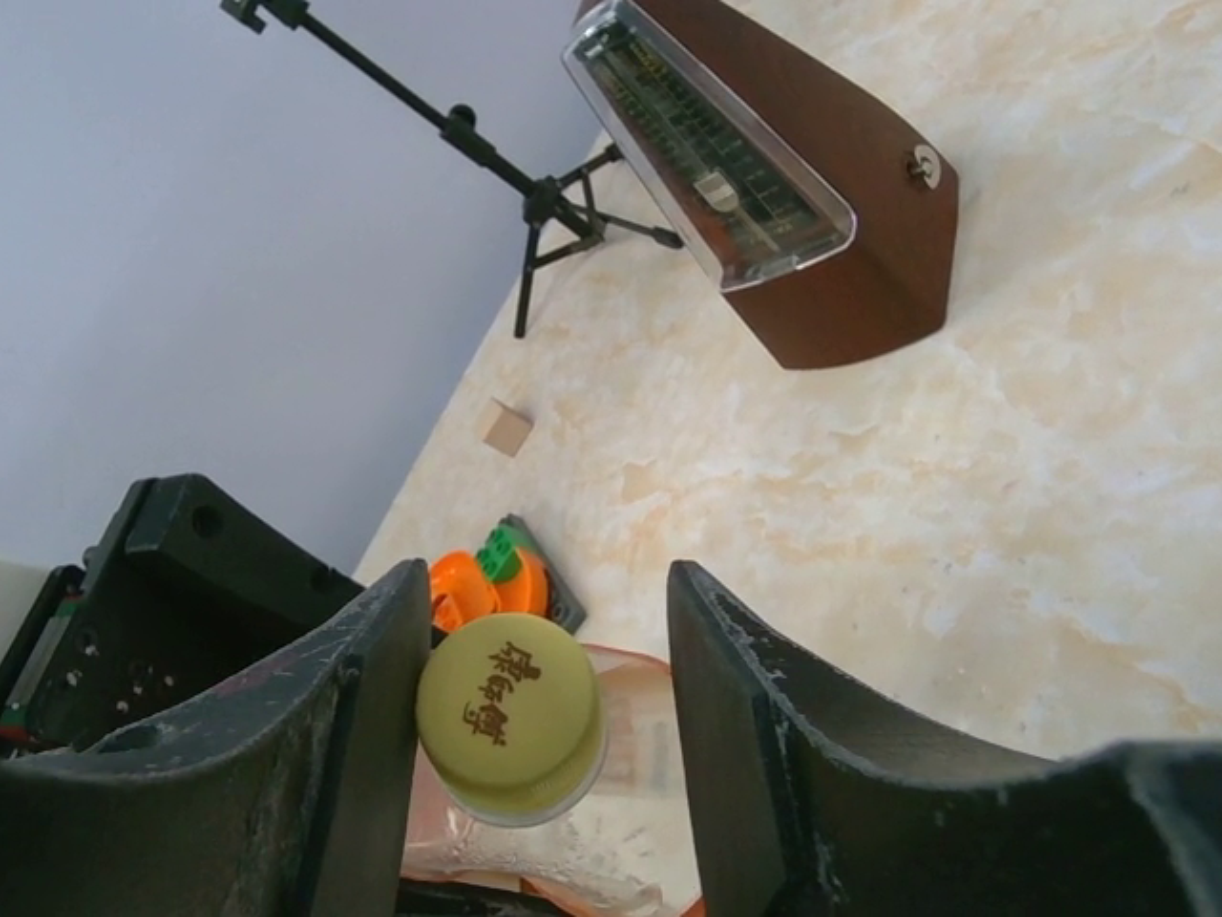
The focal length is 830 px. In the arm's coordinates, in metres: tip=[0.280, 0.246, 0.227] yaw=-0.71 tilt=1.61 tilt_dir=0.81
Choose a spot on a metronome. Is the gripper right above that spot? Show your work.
Metronome: at (806, 191)
Going straight down, the gripper lands at: (1052, 852)
Offset right in the picture ≈ 0.036 m (as if seen from straight overhead; perspective puts the point's pixel left of the landing spot)
Offset up in the picture ≈ 0.234 m
Picture right, in the arm's axes = (cos(yaw), sin(yaw)) = (cos(-0.71), sin(-0.71)) = (0.758, -0.652)
Picture up, in the arm's axes = (-sin(yaw), cos(yaw)) = (0.652, 0.758)
Move = offset right × picture right + offset up × picture up = 0.036 × (0.758, -0.652) + 0.234 × (0.652, 0.758) = (0.180, 0.154) m
Goal = tip + move = (0.280, 0.246) + (0.180, 0.154) = (0.460, 0.400) m
Distance to move = √(0.180² + 0.154²) = 0.237 m
Lined up (within 0.02 m)? 0.237 ≥ 0.02, so no
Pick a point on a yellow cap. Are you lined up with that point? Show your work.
Yellow cap: at (508, 696)
Going straight down, the gripper lands at: (1052, 852)
Offset right in the picture ≈ -0.001 m
Offset up in the picture ≈ -0.025 m (as if seen from straight overhead; perspective puts the point's pixel above the landing spot)
Picture right, in the arm's axes = (cos(yaw), sin(yaw)) = (cos(-0.71), sin(-0.71)) = (0.758, -0.652)
Picture up, in the arm's axes = (-sin(yaw), cos(yaw)) = (0.652, 0.758)
Move = offset right × picture right + offset up × picture up = -0.001 × (0.758, -0.652) + (-0.025) × (0.652, 0.758) = (-0.017, -0.018) m
Goal = tip + move = (0.280, 0.246) + (-0.017, -0.018) = (0.263, 0.228) m
Distance to move = √((-0.017)² + (-0.018)²) = 0.025 m
Lined up (within 0.02 m)? 0.025 ≥ 0.02, so no
